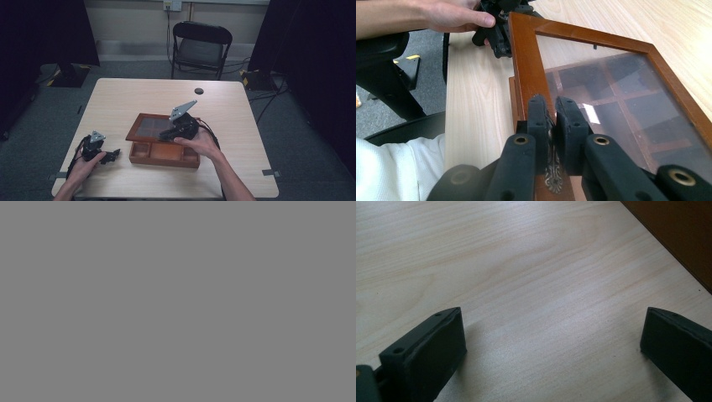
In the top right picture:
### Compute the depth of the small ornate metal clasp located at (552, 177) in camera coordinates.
About 0.088 m from the camera.

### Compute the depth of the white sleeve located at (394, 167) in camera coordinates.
About 0.323 m from the camera.

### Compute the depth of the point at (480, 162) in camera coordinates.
About 0.251 m from the camera.

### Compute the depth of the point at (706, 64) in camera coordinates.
About 0.283 m from the camera.

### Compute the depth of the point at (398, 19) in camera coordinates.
About 0.295 m from the camera.

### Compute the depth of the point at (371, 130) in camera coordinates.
About 1.083 m from the camera.

